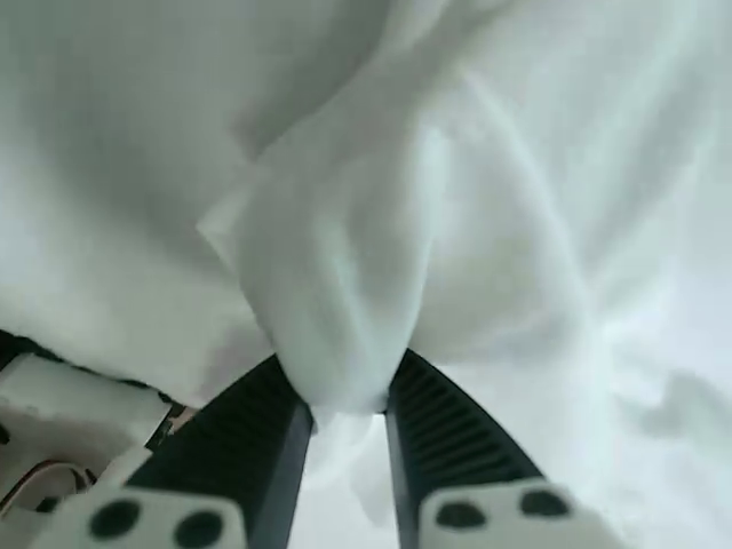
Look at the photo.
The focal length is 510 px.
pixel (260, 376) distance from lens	11.1 cm
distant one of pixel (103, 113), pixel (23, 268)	Pixel (23, 268)
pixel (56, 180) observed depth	11.5 cm
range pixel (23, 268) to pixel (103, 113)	6.1 cm
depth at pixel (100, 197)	11.7 cm
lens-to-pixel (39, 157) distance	11.2 cm
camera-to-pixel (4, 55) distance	9.7 cm
